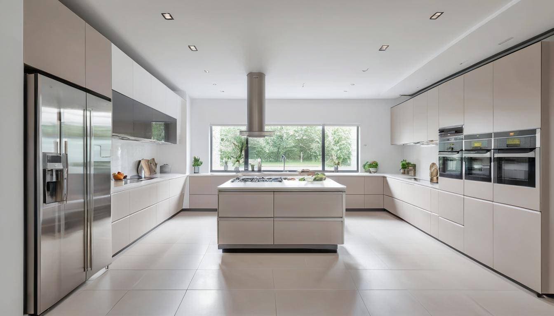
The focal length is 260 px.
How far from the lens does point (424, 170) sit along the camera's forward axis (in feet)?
17.5

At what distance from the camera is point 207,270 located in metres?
2.77

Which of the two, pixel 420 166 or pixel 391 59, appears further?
pixel 420 166

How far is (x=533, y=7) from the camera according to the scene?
7.53 ft

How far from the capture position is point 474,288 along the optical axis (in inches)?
95.8

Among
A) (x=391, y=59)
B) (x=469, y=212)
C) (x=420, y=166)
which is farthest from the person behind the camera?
(x=420, y=166)

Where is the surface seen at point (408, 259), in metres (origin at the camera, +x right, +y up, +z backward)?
(1.56, -1.20, -3.12)

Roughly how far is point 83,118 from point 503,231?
4091mm

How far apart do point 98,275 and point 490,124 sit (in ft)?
14.3

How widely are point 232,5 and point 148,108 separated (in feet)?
7.88

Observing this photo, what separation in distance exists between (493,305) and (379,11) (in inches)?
109

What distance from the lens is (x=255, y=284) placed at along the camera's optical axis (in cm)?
247

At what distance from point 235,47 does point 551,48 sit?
123 inches

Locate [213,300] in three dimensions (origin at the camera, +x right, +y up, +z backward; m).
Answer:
(-0.53, -1.18, -2.18)

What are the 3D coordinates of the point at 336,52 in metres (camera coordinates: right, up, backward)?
(0.81, 1.42, -3.55)

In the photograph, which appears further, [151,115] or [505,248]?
[151,115]

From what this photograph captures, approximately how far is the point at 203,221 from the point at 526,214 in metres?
4.47

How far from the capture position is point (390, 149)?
6422 mm

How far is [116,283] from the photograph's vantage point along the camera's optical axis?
2.48 meters

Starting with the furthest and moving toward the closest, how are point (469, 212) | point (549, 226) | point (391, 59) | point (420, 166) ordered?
point (420, 166)
point (391, 59)
point (469, 212)
point (549, 226)

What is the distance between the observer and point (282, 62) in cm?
390

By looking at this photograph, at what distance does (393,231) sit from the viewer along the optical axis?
4.32 m

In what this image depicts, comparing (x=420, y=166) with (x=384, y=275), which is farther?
(x=420, y=166)
